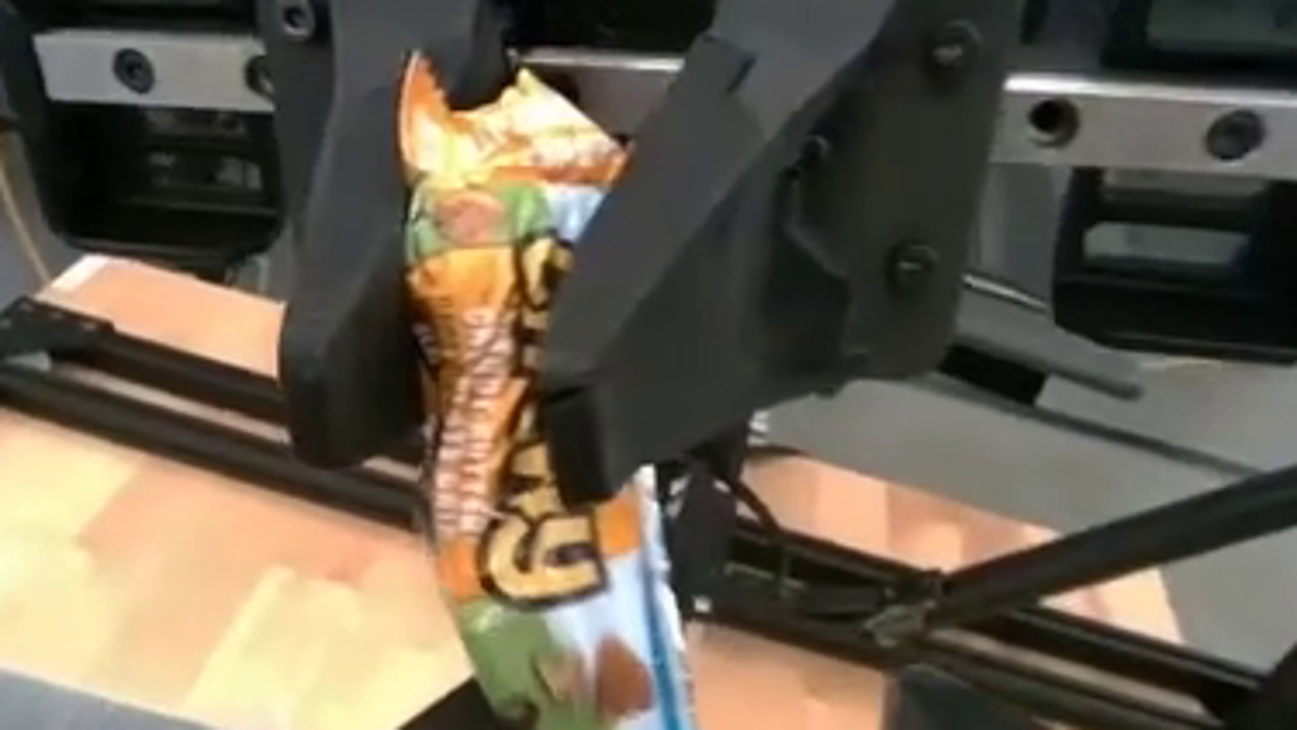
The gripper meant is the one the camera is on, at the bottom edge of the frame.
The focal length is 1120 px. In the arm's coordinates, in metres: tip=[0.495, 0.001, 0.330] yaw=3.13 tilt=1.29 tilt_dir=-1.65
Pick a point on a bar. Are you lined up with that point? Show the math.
Bar: at (555, 582)
Where the gripper would land if lowered straight down: below the image
Error right in the image: about -0.015 m
Error up in the image: about -0.003 m
Image right, in the arm's axes = (cos(yaw), sin(yaw)) = (cos(3.13), sin(3.13)) = (-1.000, 0.012)
Image up, in the arm's axes = (-sin(yaw), cos(yaw)) = (-0.012, -1.000)
Move = error right * image right + error up * image up = -0.015 * (-1.000, 0.012) + (-0.003) * (-0.012, -1.000) = (0.015, 0.003) m
Target = tip + move = (0.495, 0.001) + (0.015, 0.003) = (0.510, 0.004) m
Distance to move = sqrt(0.015^2 + 0.003^2) = 0.015 m
Lined up (within 0.02 m)? 0.015 < 0.02, so yes
